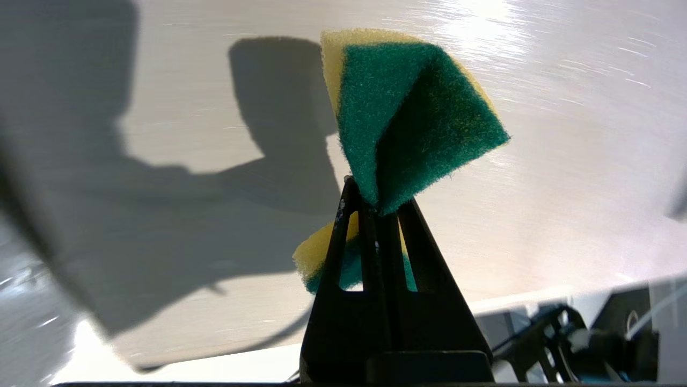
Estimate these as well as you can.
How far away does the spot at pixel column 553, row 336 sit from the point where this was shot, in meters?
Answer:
0.607 m
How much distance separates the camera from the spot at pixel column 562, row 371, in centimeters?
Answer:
58.3 cm
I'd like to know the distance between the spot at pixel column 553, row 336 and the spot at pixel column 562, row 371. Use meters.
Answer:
0.055 m
